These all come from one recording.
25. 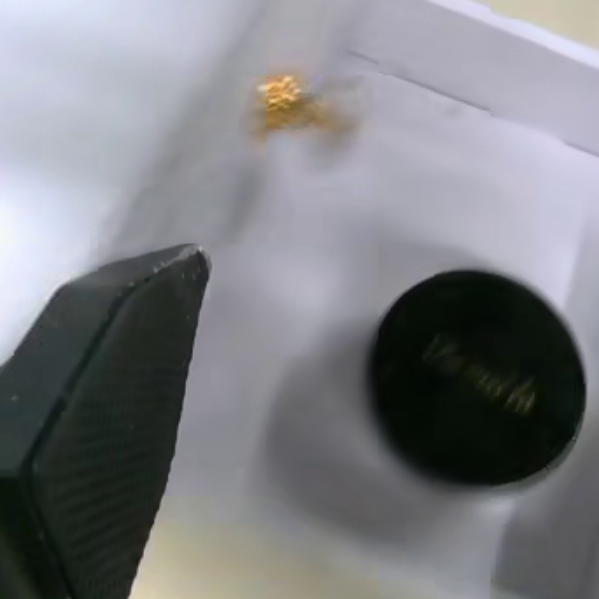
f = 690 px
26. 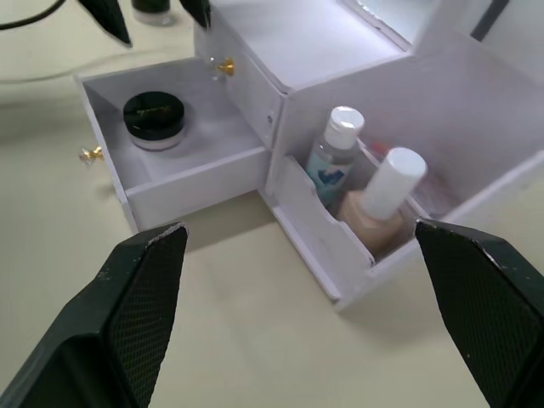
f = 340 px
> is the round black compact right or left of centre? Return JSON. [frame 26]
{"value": "left"}
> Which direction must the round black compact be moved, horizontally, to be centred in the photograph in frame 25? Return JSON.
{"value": "left"}
